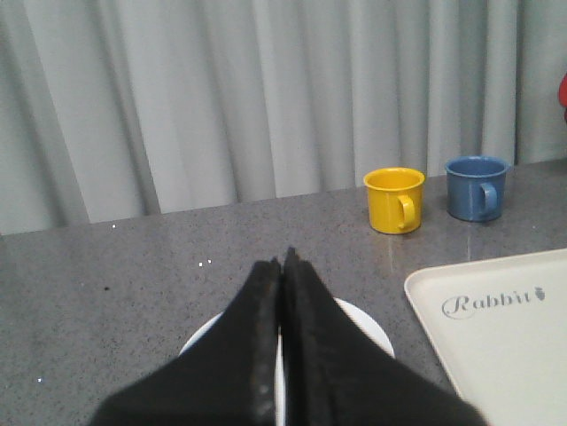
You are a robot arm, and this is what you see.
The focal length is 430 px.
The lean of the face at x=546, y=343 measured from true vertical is 89 degrees.
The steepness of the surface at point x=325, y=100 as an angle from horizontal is 89 degrees.
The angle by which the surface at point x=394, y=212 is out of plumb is 4 degrees.
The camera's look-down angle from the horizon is 25 degrees.
